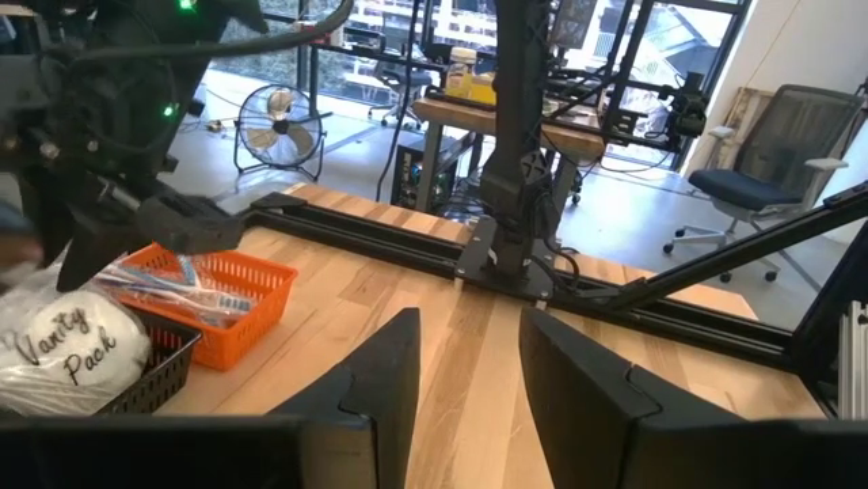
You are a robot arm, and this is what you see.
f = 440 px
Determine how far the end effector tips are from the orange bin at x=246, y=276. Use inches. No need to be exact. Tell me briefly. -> roughly 16 in
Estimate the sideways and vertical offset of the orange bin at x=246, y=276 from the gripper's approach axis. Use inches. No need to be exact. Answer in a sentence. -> It's 8 in to the left and 5 in down.
